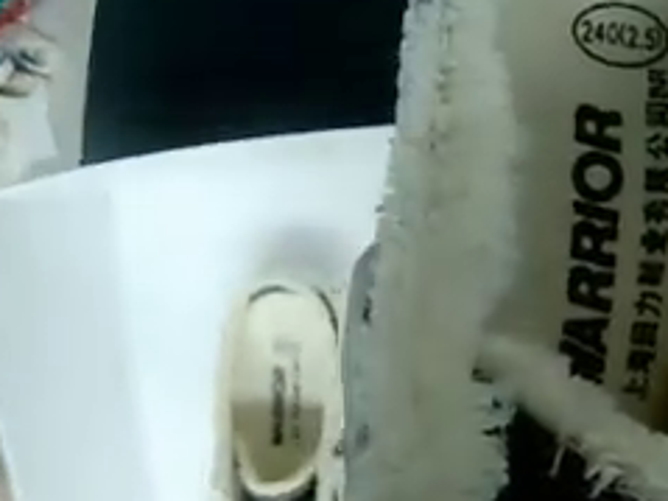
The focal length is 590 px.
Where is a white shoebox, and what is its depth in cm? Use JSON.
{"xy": [113, 272], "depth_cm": 35.9}
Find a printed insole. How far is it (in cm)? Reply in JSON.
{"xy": [286, 342], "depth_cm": 33.1}
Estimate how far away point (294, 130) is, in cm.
34.6
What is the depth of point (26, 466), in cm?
26.8
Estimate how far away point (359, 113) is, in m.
0.34
